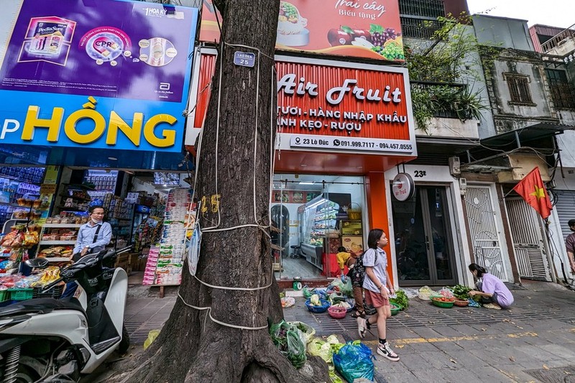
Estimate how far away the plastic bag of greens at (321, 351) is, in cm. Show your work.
Edge pixels: (307, 344), (331, 356)
Actual size: about 34.4 cm
Size in pixels = sqrt((331 - 307)^2 + (356 - 344)^2) = 27 px
Focal length: about 230 px
Depth = focal length * actual size / size in pixels = 230 * 34.4 / 27 = 293.0 cm
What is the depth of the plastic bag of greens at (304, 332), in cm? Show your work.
Edge pixels: (290, 321), (308, 343)
Actual size: about 37.7 cm
Size in pixels = sqrt((308 - 290)^2 + (343 - 321)^2) = 28 px
Depth = focal length * actual size / size in pixels = 230 * 37.7 / 28 = 309.7 cm
